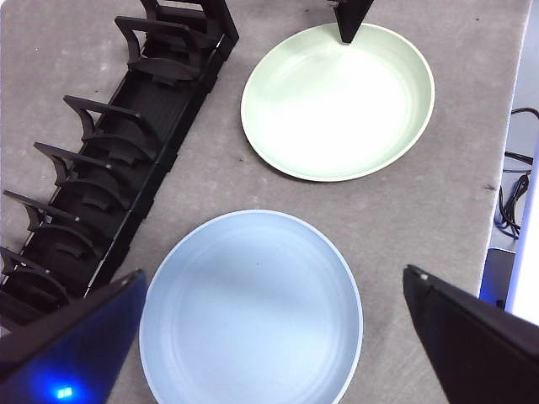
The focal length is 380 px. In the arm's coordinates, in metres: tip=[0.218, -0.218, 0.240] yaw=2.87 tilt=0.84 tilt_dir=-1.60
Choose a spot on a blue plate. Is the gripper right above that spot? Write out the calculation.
Blue plate: at (252, 311)
Where the gripper would land: (344, 342)
Offset right in the picture ≈ -0.083 m
Offset up in the picture ≈ 0.030 m
Picture right, in the arm's axes = (cos(yaw), sin(yaw)) = (cos(2.87), sin(2.87)) = (-0.963, 0.268)
Picture up, in the arm's axes = (-sin(yaw), cos(yaw)) = (-0.268, -0.963)
Move = offset right × picture right + offset up × picture up = -0.083 × (-0.963, 0.268) + 0.030 × (-0.268, -0.963) = (0.072, -0.051) m
Target = tip + move = (0.218, -0.218) + (0.072, -0.051) = (0.290, -0.269) m
Length of the move = √(0.072² + (-0.051)²) = 0.088 m
Lined up (within 0.02 m)? 0.088 ≥ 0.02, so no
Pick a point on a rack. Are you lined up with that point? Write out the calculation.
Rack: at (110, 167)
Where the gripper would land: (344, 342)
Offset right in the picture ≈ -0.202 m
Offset up in the picture ≈ 0.158 m
Picture right, in the arm's axes = (cos(yaw), sin(yaw)) = (cos(2.87), sin(2.87)) = (-0.963, 0.268)
Picture up, in the arm's axes = (-sin(yaw), cos(yaw)) = (-0.268, -0.963)
Move = offset right × picture right + offset up × picture up = -0.202 × (-0.963, 0.268) + 0.158 × (-0.268, -0.963) = (0.152, -0.206) m
Target = tip + move = (0.218, -0.218) + (0.152, -0.206) = (0.370, -0.424) m
Length of the move = √(0.152² + (-0.206)²) = 0.256 m
Lined up (within 0.02 m)? 0.256 ≥ 0.02, so no
